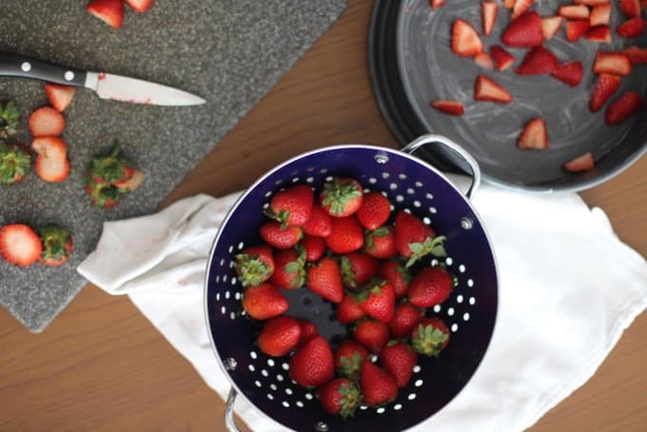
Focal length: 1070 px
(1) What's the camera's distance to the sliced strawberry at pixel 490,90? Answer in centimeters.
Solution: 96
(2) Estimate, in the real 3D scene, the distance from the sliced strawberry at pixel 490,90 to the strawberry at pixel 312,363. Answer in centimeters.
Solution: 29
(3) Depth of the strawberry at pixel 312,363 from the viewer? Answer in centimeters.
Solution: 89
